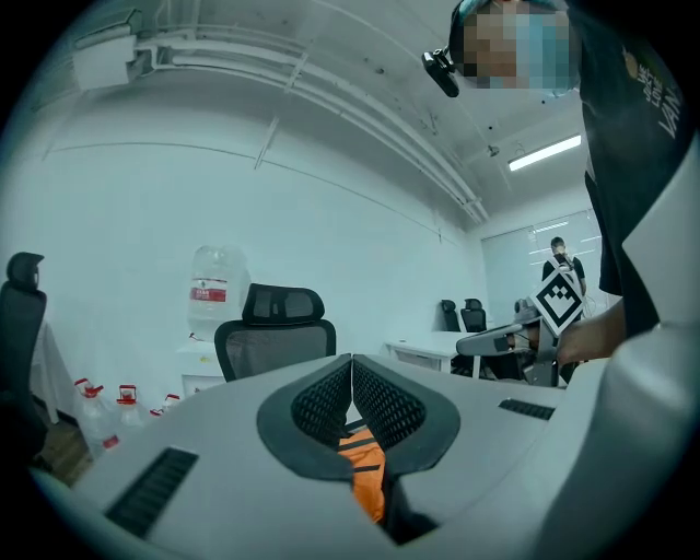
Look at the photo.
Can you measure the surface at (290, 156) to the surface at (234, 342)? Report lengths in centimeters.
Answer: 150.6cm
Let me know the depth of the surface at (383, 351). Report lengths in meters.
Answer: 1.415m
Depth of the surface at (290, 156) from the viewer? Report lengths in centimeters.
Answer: 123.8cm
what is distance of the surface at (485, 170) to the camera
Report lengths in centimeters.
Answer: 234.7cm
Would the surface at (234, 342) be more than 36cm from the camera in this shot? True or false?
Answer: true
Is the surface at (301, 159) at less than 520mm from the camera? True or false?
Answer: false
